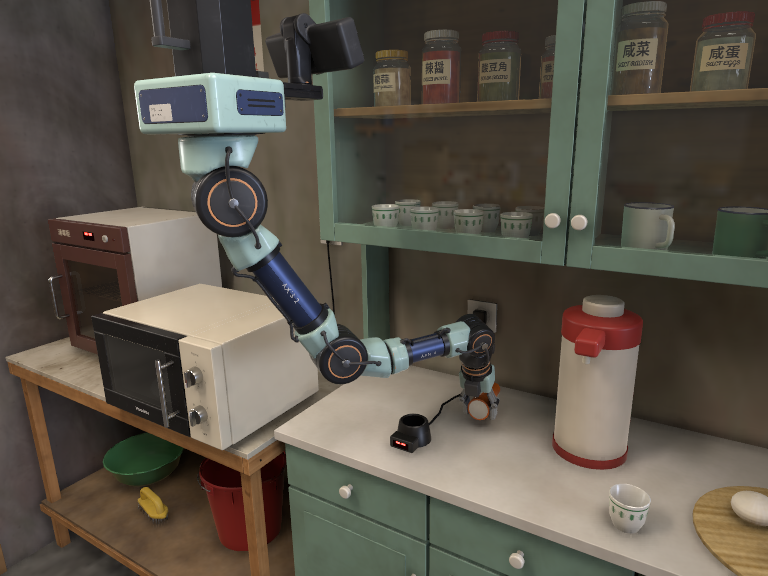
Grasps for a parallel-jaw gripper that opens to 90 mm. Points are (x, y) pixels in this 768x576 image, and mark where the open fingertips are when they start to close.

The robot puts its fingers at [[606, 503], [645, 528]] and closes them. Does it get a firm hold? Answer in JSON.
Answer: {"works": true}

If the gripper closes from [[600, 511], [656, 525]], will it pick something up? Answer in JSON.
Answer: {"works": true}

